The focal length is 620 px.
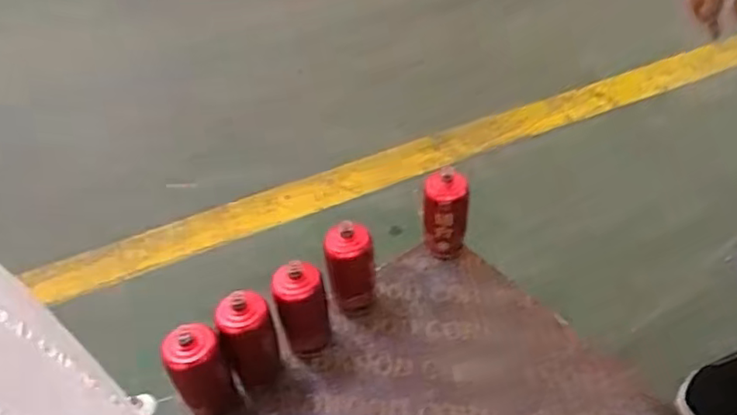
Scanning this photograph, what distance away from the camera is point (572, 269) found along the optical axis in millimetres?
1229

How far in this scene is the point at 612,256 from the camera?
1.268 meters

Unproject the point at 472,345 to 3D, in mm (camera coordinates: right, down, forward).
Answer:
(170, 226, 1000)

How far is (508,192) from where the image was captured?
4.386 feet

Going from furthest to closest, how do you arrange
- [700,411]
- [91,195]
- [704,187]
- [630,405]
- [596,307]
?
[91,195] → [704,187] → [596,307] → [700,411] → [630,405]

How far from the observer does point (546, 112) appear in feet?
5.039

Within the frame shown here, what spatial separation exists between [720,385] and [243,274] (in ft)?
2.968

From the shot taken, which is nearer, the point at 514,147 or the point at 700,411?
the point at 700,411

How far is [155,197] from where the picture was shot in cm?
149.0

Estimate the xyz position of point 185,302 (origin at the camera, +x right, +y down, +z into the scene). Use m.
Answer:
(-0.372, 0.193, 1.264)

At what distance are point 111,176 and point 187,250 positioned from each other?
0.966ft

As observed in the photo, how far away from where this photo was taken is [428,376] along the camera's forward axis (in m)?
0.964

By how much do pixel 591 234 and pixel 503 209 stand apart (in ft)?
0.640

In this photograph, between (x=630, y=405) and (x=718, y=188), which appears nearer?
(x=630, y=405)

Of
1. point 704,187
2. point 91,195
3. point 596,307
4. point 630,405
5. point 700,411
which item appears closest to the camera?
point 630,405

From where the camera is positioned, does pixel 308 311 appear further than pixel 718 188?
No

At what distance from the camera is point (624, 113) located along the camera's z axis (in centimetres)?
152.7

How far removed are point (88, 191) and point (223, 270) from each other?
457mm

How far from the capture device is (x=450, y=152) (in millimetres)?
1471

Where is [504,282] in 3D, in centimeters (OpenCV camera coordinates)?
(23.8, 13.2, 106.8)

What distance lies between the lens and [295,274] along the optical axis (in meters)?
0.910

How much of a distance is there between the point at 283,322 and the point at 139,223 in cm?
70.3

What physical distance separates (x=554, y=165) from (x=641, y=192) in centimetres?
19.6
